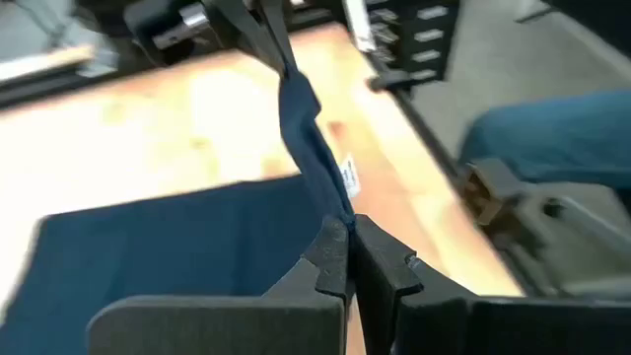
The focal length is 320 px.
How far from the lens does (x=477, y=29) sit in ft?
7.626

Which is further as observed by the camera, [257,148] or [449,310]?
[257,148]

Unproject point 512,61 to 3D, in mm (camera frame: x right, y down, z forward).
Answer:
(1241, -767, 2025)

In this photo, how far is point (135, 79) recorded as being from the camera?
0.535m

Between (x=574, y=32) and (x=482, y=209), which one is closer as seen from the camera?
(x=482, y=209)

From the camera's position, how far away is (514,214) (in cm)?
25.3

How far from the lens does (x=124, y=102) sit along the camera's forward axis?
1.629 ft

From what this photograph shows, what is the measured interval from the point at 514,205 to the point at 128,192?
0.399 metres

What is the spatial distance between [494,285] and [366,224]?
0.717 ft

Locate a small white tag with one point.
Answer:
(347, 177)

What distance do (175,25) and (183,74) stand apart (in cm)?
28.0

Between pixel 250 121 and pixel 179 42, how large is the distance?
0.153m

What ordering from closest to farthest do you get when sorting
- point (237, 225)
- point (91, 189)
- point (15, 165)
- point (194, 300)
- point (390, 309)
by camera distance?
1. point (194, 300)
2. point (390, 309)
3. point (237, 225)
4. point (91, 189)
5. point (15, 165)

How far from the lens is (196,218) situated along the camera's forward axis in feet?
1.107

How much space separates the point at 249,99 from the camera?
0.459m

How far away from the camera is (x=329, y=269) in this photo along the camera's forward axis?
67 mm

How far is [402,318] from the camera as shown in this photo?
58mm

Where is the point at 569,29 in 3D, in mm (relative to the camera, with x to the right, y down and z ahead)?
(1729, -1049, 2176)
